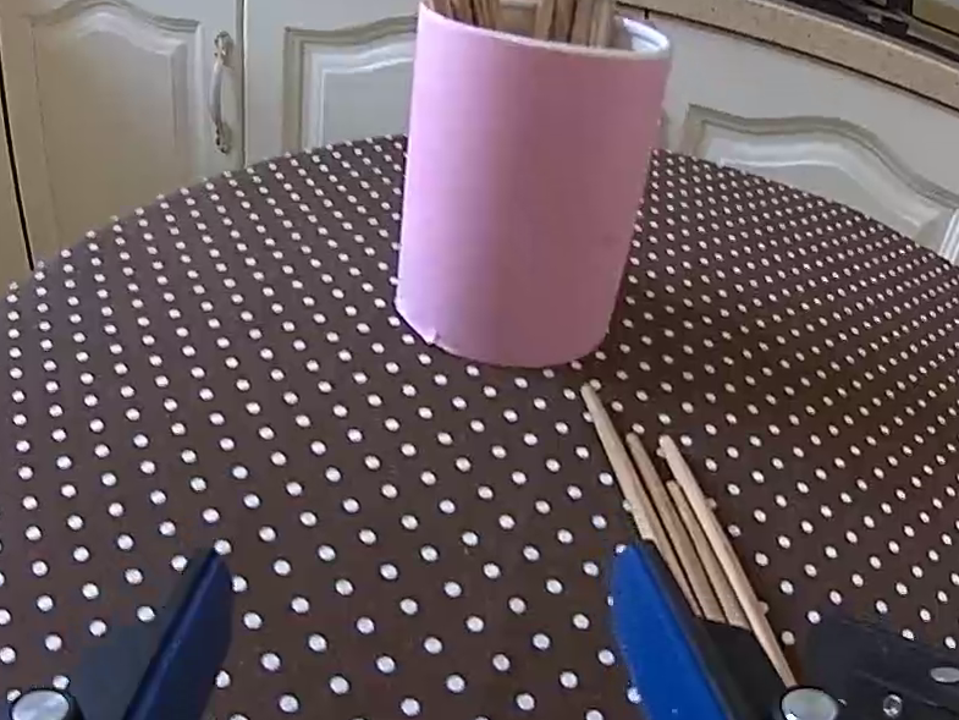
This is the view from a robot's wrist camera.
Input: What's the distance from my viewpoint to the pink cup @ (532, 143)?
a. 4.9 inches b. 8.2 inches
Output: b
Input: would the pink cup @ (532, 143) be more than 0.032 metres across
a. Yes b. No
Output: a
